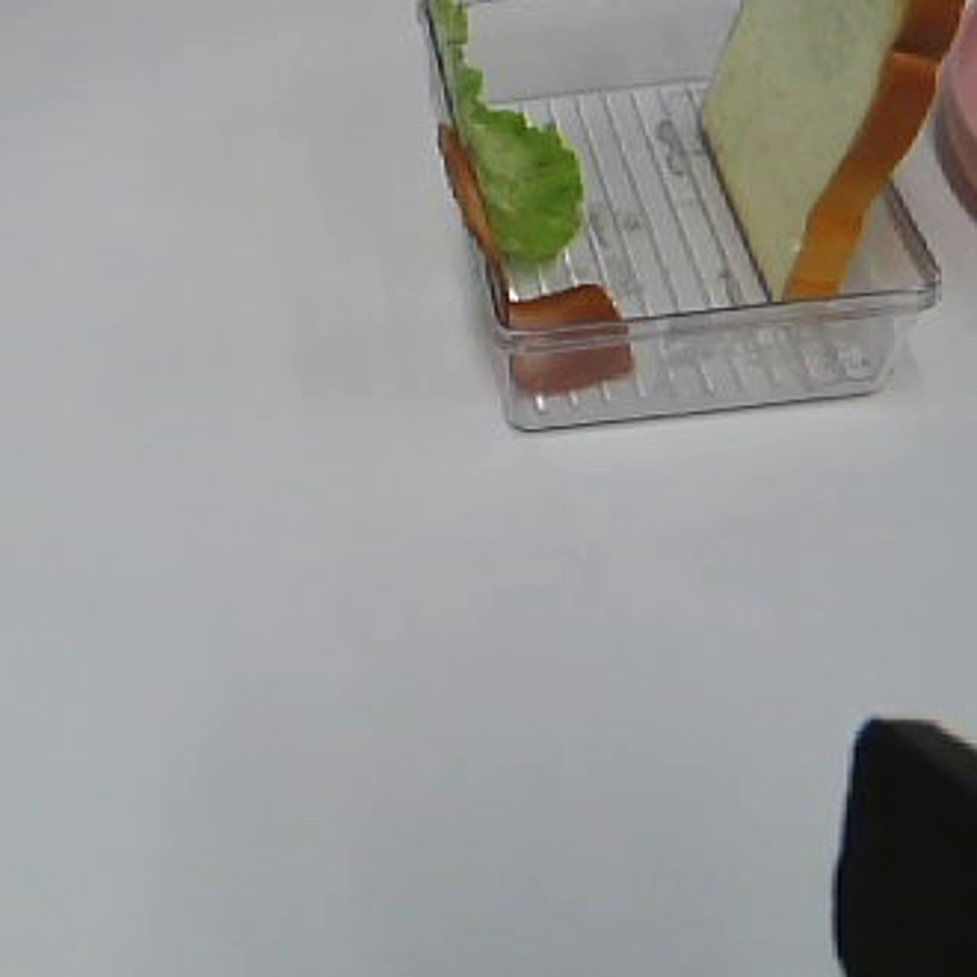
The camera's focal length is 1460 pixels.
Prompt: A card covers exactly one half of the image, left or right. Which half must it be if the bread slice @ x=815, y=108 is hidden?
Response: right

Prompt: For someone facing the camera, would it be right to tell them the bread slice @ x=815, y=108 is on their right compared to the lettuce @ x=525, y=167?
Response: no

